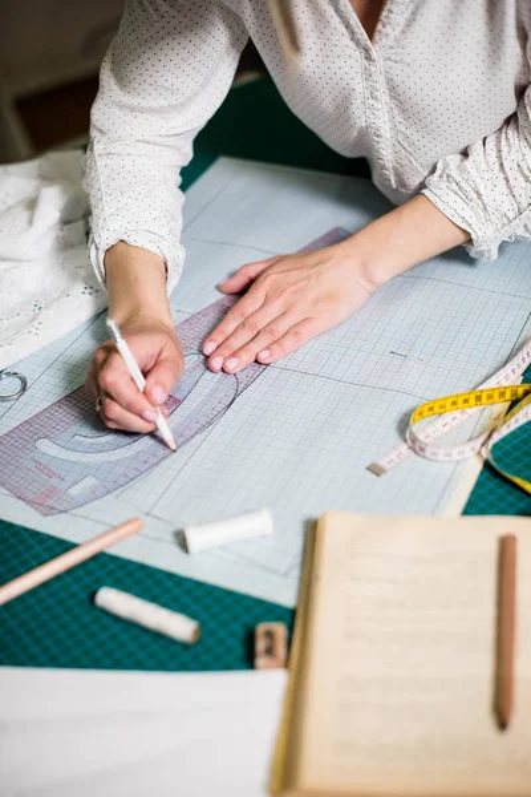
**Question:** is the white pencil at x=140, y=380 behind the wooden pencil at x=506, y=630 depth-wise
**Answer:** Yep.

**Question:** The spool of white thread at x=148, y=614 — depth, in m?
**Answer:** Its depth is about 0.905 meters.

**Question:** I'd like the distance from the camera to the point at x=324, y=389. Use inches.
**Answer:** It's 42.7 inches away.

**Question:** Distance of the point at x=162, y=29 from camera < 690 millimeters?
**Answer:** Nope.

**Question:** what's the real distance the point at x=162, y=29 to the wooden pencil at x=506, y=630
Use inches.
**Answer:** Roughly 26.2 inches.

